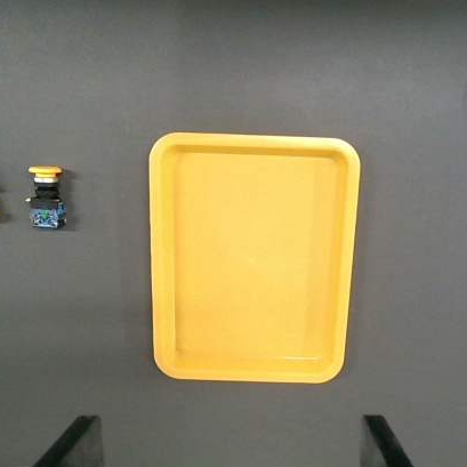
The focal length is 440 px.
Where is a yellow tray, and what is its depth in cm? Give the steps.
Location: (252, 211)
Opposite edges: (247, 380), (255, 136)
Size in the image = sqrt((255 - 247)^2 + (380 - 136)^2) = 244 px
Physical size: about 33.0 cm
Distance from the camera = focal length * physical size / size in the image = 440 * 33.0 / 244 = 59.5 cm
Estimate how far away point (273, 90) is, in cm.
55.9
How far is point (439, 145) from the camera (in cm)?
57.3
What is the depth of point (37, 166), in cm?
58.5
